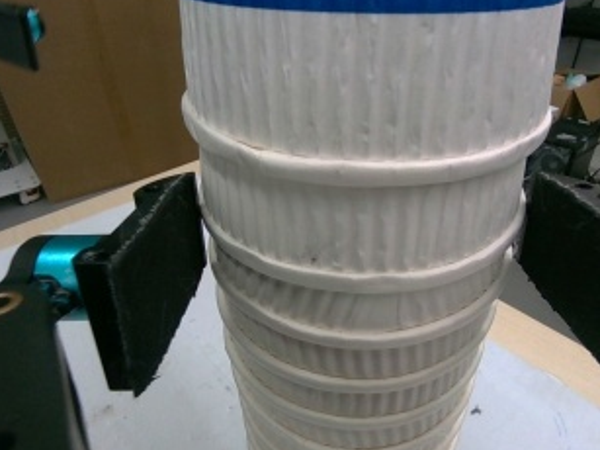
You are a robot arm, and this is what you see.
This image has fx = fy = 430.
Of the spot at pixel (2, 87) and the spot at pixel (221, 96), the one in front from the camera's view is the spot at pixel (221, 96).
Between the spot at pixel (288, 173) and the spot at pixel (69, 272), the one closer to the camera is the spot at pixel (288, 173).
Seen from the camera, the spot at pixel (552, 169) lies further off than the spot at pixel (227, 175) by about 1403 mm.
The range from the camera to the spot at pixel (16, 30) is 182 mm.
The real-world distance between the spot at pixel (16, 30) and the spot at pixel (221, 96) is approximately 168 mm.
